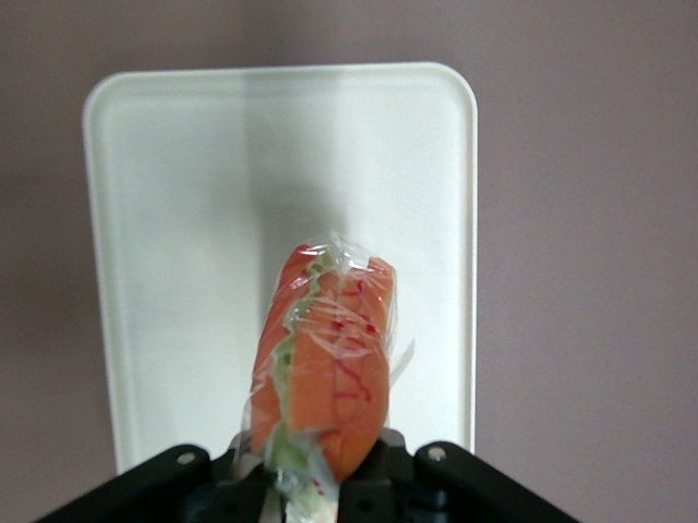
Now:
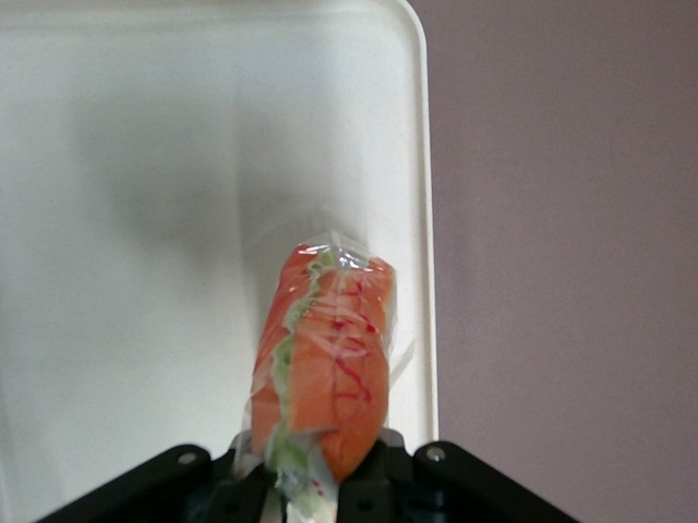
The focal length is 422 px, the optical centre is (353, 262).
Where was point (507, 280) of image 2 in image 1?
[534, 293]
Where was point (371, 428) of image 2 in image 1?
on the gripper
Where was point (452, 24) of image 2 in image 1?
[496, 92]
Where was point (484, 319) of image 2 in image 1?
[514, 324]
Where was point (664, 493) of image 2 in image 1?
[663, 477]
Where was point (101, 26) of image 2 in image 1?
[231, 91]
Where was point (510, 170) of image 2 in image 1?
[539, 206]
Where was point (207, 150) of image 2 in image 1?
[303, 185]
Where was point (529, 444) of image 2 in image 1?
[548, 428]
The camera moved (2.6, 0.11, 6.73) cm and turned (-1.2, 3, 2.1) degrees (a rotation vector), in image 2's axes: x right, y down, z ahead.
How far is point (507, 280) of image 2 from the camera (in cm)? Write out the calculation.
Same point in image 1: (534, 293)
Lens distortion: small
With the camera's turn undone = (534, 293) rotated by (1.2, -3, -2.1) degrees = (509, 277)
Parallax in y = 277 − 280 = -3 px, too small to triangulate
Depth by eye ≈ 24.7 cm
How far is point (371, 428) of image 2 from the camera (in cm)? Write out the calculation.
Same point in image 1: it moves with the camera, so can't triangulate
Depth by eye ≈ 11.3 cm
